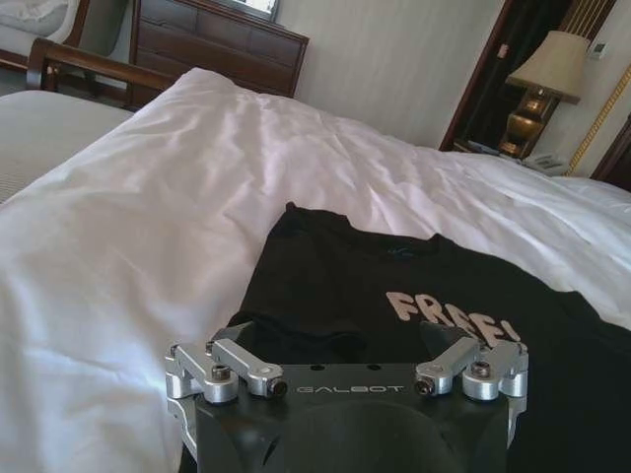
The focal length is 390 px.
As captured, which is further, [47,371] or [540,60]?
[540,60]

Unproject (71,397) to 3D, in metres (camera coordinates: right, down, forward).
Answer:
(-0.137, 0.088, 0.216)

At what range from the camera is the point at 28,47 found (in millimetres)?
2280

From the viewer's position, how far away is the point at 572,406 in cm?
36.3

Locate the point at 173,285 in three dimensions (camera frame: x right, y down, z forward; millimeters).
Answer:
(-119, 36, 322)

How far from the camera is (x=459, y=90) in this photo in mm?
3554

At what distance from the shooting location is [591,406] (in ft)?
1.204

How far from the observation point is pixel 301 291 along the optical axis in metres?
0.358

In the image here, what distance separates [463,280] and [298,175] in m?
0.326

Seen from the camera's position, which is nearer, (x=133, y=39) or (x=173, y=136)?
(x=173, y=136)

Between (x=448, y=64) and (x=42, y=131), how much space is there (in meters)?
3.345

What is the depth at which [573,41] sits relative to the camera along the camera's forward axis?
2.142 m

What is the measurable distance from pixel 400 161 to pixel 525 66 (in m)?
1.704

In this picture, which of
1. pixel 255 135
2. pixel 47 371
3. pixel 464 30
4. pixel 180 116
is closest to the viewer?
pixel 47 371

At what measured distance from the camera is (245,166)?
64.7 centimetres

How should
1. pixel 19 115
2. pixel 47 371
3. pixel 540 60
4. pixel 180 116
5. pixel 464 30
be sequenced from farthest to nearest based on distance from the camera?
1. pixel 464 30
2. pixel 540 60
3. pixel 19 115
4. pixel 180 116
5. pixel 47 371

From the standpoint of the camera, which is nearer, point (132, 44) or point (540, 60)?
point (540, 60)

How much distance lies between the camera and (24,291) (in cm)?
24.0

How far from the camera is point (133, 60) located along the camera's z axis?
2624mm

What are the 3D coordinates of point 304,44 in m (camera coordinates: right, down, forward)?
(-0.090, -1.394, 2.745)

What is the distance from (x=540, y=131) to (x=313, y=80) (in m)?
1.817

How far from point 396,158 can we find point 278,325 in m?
0.964

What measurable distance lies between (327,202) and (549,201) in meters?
0.805
